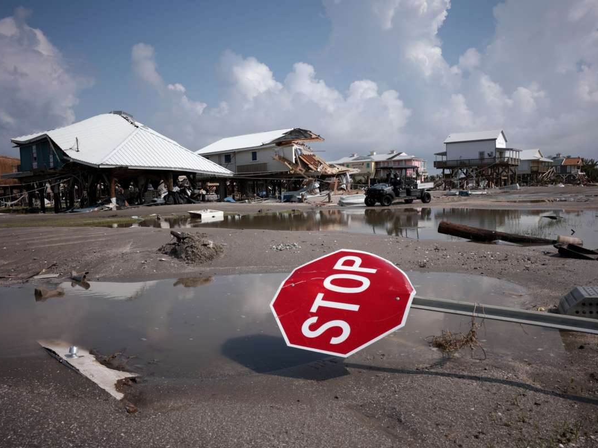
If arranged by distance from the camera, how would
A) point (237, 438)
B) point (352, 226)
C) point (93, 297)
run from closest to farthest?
point (237, 438), point (93, 297), point (352, 226)

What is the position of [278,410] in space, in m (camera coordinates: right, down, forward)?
(-0.16, 1.46, 3.13)

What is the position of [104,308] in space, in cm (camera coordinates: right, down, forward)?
(-296, 129, 613)

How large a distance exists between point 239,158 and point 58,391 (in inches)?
1776

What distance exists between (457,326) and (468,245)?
576 cm

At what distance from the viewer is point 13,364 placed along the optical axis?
416cm

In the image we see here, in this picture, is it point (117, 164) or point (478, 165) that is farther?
point (478, 165)

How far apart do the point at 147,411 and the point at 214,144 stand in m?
51.8

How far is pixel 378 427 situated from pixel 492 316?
1.44 metres

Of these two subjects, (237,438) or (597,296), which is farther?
(597,296)

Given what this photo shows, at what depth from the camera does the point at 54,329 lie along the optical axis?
5.28 meters

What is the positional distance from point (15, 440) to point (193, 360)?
67.1 inches

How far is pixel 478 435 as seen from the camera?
106 inches

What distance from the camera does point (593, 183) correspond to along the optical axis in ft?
218

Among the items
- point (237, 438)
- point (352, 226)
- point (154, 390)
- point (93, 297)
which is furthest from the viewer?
point (352, 226)

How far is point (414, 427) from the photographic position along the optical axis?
111 inches

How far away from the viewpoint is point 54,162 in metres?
32.9

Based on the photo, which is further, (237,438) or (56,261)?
(56,261)

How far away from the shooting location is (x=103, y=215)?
23.4 m

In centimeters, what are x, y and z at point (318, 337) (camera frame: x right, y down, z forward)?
(18, 104, 367)

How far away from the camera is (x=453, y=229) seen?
12.1 metres

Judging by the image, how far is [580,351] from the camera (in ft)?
13.2

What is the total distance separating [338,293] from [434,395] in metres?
1.19
